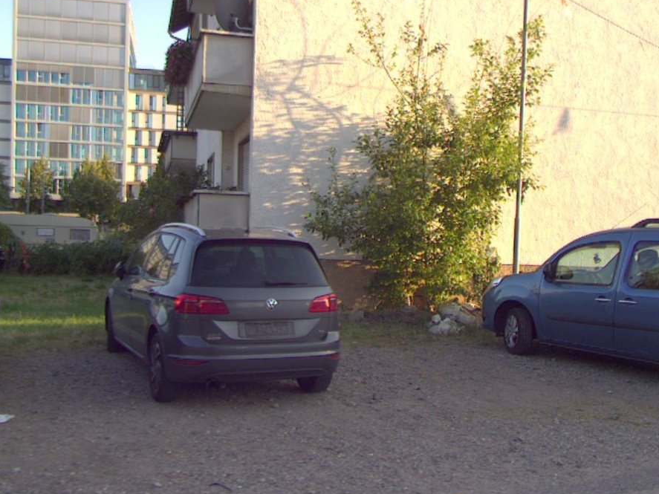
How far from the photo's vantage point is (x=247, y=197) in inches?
528

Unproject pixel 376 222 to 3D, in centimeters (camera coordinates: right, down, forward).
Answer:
(81, -41, 1286)

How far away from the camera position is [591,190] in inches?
603

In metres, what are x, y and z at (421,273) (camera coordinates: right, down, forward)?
(1.65, 0.47, 13.10)

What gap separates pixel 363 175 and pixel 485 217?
2662 millimetres

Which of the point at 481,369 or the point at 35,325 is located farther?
the point at 35,325

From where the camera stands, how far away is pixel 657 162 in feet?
51.6

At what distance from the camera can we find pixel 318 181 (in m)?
13.7

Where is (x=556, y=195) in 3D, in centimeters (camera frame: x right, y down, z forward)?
(463, -102, 1508)

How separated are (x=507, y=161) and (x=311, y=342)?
6.65m

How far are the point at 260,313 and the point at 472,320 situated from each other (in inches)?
247

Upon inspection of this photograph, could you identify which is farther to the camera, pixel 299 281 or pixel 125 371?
pixel 125 371

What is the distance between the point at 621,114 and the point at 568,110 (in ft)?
4.00

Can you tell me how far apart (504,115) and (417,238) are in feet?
11.8

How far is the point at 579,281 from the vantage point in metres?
9.17

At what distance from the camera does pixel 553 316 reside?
31.3 feet

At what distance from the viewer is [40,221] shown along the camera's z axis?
3620cm

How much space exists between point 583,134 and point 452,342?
6894mm

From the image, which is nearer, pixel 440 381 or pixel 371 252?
pixel 440 381

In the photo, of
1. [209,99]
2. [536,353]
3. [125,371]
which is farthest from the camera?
[209,99]

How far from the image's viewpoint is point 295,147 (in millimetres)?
13635

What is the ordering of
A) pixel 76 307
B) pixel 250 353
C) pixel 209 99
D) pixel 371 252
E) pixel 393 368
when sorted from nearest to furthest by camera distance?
pixel 250 353
pixel 393 368
pixel 371 252
pixel 76 307
pixel 209 99

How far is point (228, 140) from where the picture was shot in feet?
59.6
